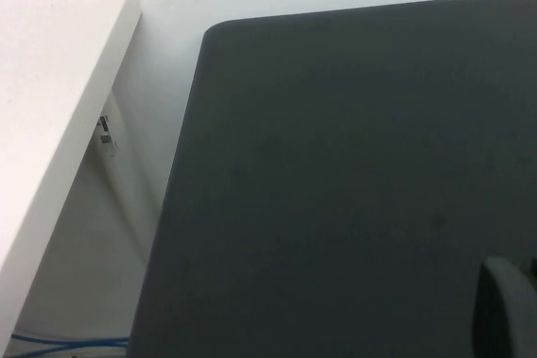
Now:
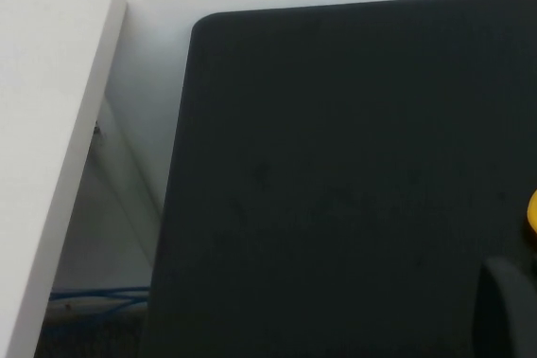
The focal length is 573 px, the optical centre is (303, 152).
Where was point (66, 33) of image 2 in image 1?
[79, 29]
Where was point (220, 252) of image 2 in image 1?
[227, 216]
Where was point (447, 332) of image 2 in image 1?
[472, 282]
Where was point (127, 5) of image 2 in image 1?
[141, 14]
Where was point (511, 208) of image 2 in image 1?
[533, 169]
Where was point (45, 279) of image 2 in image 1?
[42, 235]
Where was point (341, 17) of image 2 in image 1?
[351, 17]
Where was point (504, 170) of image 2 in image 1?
[523, 135]
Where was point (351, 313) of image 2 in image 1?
[366, 266]
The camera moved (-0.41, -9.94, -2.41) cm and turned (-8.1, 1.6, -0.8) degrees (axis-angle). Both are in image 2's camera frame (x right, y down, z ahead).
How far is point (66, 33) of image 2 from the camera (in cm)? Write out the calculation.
In image 1: (79, 29)
Lens distortion: small
With the camera's turn undone = (79, 29) rotated by (8.1, -1.6, 0.8) degrees = (53, -64)
Disparity in y = -64 - 33 = -97 px
Pixels from centre = -64 - 152 = -216 px
Depth = (focal length × move down - pixels from centre × move ahead) / disparity = (573 × (-9.94) - (-216) × (-2.41)) / (-97) = (-5695.62 - 520.56) / (-97) = -6216.18 / (-97) = 64.1 cm
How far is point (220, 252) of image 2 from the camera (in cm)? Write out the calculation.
In image 1: (227, 216)
Lens distortion: small
With the camera's turn undone = (227, 216) rotated by (8.1, -1.6, 0.8) degrees = (211, 134)
Disparity in y = 134 - 252 = -118 px
Pixels from centre = 134 - 152 = -18 px
Depth = (focal length × move down - pixels from centre × move ahead) / disparity = (573 × (-9.94) - (-18) × (-2.41)) / (-118) = (-5695.62 - 43.38) / (-118) = -5739 / (-118) = 48.6 cm
